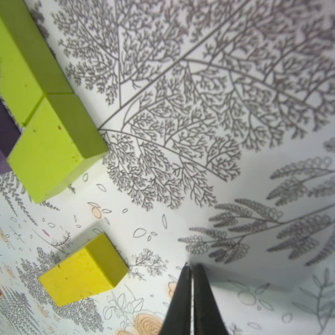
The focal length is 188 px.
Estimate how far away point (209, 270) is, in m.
0.09
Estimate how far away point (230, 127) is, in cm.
6.7
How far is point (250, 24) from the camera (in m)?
0.06
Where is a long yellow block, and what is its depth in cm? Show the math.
Pixel: (83, 271)
Opposite edges: (71, 255), (98, 293)
Apparent size = √((98 − 71)² + (293 − 255)²) = 47 px
True size ≈ 2.9 cm
Distance = focal length × true size / apparent size = 188 × 2.9 / 47 = 11.6 cm
